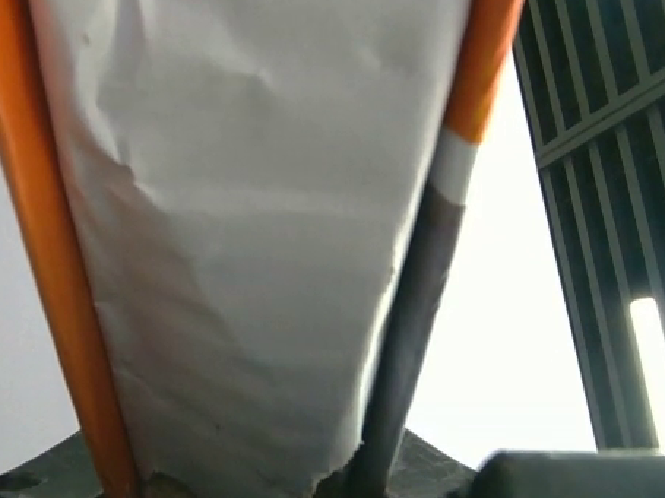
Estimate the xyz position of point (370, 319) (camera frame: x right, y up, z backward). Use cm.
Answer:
(0.4, -0.7, -6.4)

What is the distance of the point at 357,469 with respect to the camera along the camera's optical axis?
7.7 centimetres

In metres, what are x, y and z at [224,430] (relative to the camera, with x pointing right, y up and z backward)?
(-0.012, -0.020, -0.069)

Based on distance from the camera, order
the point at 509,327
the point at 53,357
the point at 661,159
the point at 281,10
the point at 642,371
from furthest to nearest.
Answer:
the point at 642,371
the point at 661,159
the point at 509,327
the point at 53,357
the point at 281,10

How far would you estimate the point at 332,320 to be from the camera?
0.209ft

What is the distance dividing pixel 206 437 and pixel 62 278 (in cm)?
2.5

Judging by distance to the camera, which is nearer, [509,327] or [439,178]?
[439,178]

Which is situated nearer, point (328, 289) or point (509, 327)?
point (328, 289)

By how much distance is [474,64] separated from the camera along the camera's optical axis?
0.186ft

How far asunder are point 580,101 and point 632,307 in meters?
0.696

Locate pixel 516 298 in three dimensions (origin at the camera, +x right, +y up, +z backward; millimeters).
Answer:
(219, -61, -788)

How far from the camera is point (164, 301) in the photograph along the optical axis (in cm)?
6.1

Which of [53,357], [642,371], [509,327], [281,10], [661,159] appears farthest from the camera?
[642,371]

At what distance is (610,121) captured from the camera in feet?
6.846

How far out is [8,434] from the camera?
625mm

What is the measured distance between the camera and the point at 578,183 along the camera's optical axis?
2292 mm

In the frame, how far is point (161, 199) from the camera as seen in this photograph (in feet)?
0.183

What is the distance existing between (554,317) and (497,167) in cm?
19.7

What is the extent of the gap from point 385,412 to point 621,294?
227.6cm

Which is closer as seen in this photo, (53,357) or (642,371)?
(53,357)

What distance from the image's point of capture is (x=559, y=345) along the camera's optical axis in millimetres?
792

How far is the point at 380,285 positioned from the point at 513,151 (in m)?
0.807
